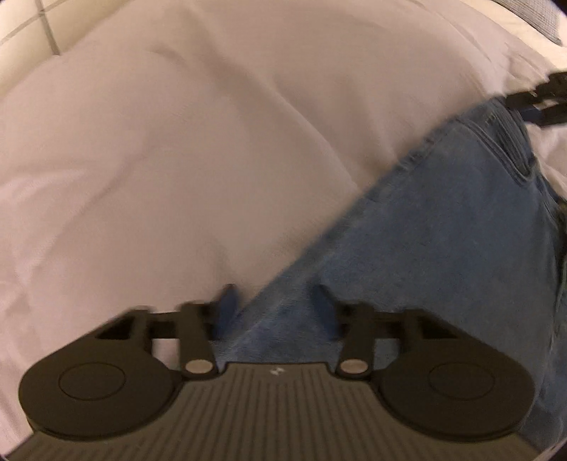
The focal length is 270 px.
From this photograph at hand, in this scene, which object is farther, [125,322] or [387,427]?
[125,322]

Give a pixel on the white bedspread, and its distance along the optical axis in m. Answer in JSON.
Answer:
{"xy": [213, 142], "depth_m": 0.182}

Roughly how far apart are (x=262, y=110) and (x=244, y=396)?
184 mm

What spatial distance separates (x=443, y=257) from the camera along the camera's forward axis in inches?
6.36

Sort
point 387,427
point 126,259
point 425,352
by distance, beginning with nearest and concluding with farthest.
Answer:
point 387,427 → point 425,352 → point 126,259

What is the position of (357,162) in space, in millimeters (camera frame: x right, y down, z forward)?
(57, -48, 184)

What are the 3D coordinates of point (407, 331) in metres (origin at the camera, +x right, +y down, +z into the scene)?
(0.043, 0.034, 0.078)

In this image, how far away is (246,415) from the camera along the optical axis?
0.155ft

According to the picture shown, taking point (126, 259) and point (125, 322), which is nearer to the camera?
point (125, 322)

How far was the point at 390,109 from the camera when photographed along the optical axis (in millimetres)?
191

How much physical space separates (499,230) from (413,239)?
97 millimetres

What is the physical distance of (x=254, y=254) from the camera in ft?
0.536

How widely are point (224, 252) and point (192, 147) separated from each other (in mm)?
81

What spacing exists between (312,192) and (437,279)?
4.23 inches

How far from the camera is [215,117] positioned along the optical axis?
0.609 ft

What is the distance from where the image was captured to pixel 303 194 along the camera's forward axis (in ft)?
0.569

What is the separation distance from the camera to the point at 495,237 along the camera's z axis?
0.548 ft

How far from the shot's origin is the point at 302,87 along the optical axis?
0.624 ft

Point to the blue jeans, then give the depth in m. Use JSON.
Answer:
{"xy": [443, 227], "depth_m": 0.166}
